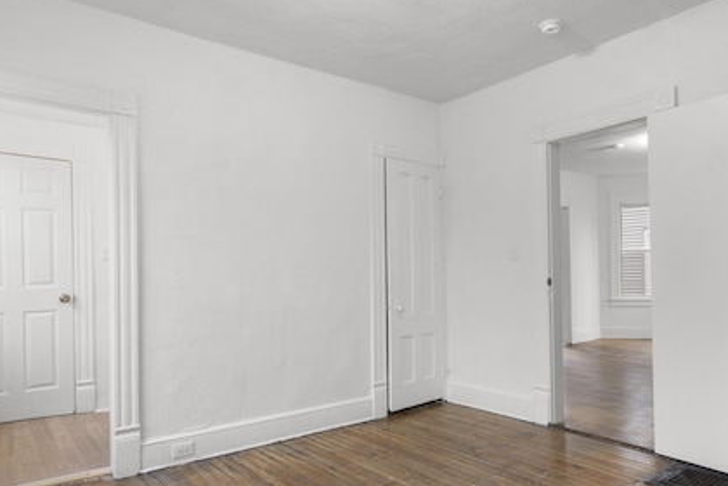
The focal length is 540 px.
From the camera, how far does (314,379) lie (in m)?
3.92

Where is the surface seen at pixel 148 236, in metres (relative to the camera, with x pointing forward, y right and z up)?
(3.32, -1.28, 0.03)

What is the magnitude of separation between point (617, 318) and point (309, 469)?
21.8 ft

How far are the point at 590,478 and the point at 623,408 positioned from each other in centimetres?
160

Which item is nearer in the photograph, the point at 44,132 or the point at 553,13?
the point at 553,13

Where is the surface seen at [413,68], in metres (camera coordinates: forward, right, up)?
(4.03, 0.38, 1.29)

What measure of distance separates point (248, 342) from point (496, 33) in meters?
2.59

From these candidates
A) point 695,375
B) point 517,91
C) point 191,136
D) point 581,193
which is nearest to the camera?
point 695,375

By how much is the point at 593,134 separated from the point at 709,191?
3.29 ft

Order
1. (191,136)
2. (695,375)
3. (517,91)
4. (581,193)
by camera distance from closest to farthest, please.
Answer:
1. (695,375)
2. (191,136)
3. (517,91)
4. (581,193)

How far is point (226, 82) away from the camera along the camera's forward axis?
367 cm

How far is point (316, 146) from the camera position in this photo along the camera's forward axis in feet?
13.3

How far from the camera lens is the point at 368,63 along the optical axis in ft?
13.0

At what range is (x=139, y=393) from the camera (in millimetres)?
3217

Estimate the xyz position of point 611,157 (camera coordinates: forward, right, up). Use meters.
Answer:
(7.24, 3.44, 1.19)

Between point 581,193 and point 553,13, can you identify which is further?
point 581,193

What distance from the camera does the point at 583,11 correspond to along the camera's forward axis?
3.11 m

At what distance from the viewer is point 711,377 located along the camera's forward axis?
283cm

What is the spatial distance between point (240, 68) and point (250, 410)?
2296mm

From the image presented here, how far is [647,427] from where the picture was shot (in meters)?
3.62

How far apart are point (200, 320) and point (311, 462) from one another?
3.71ft

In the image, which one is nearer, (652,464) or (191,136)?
(652,464)

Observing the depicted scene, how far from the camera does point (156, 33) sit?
11.3 ft
